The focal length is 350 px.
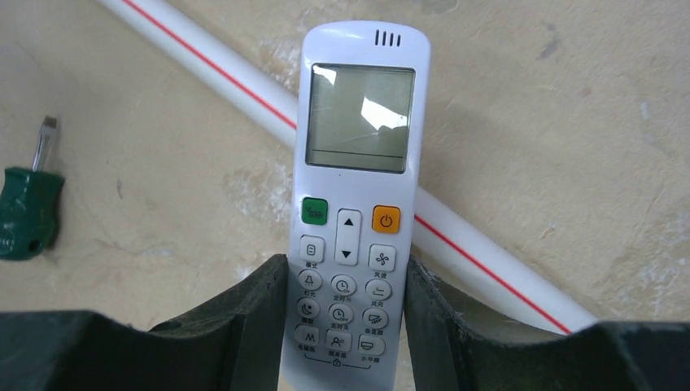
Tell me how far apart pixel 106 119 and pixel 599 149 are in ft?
0.965

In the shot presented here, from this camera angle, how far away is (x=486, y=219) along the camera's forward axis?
7.29 inches

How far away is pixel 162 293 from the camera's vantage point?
0.230 metres

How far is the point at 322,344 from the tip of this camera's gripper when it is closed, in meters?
0.033

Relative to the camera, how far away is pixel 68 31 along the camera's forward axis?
238mm

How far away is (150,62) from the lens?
22.5cm

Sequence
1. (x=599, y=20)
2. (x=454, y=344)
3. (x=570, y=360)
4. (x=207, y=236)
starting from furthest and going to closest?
(x=207, y=236) > (x=599, y=20) > (x=454, y=344) > (x=570, y=360)

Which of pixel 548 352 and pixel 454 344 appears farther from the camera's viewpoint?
pixel 454 344

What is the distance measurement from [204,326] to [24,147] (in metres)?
0.280

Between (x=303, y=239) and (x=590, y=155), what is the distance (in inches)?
5.82

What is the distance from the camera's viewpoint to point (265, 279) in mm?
107

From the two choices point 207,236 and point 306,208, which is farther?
point 207,236

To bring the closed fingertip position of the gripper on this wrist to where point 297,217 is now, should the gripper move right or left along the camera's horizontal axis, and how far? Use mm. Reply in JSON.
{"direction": "left", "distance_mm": 18}

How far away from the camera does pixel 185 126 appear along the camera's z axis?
0.726ft

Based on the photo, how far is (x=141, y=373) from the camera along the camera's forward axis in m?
0.045

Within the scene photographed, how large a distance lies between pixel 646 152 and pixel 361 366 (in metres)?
0.167

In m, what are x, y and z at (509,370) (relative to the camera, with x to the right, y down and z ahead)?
(0.022, 0.024, 0.049)

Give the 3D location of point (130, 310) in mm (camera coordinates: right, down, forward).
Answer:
(-149, 74, 236)

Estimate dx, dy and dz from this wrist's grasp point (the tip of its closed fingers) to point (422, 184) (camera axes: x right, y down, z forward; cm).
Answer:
(4.0, -3.5, 4.3)

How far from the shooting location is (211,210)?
0.220 m

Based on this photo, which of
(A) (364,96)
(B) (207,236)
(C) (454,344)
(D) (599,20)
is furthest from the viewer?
(B) (207,236)

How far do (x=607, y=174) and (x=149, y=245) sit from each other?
0.269m

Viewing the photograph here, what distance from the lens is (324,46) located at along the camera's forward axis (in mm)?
123

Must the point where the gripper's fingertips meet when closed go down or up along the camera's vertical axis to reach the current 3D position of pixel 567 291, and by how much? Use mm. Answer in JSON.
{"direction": "down", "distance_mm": 20}

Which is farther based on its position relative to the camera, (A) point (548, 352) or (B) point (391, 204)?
(B) point (391, 204)

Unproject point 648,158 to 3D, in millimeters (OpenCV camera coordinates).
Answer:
(143, -20, 168)

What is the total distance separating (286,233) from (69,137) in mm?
172
